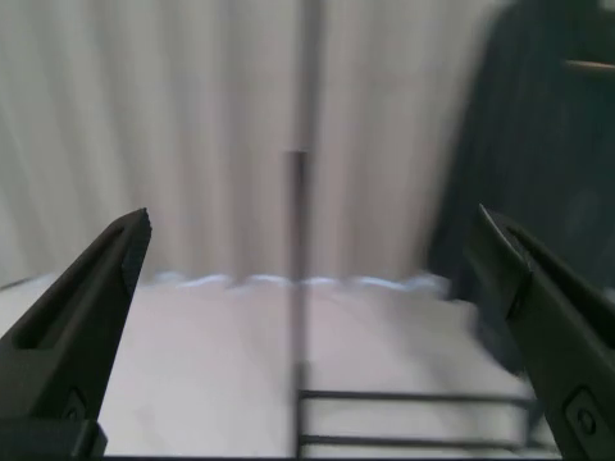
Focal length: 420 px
Tell me the distance from the viewpoint to the point at x=328, y=176. Give it in cm. No need to be exact. Reply in plain English.

It's 145 cm away.

Find the distance between the point at x=36, y=33 and the camera. Give it in cm. No need to be exact. Reply in plain English.

That's 117 cm.

Give me the range from the camera to the point at x=417, y=100. Give it in cm. No need to be exact. Reply in plain English.

Close to 133 cm.

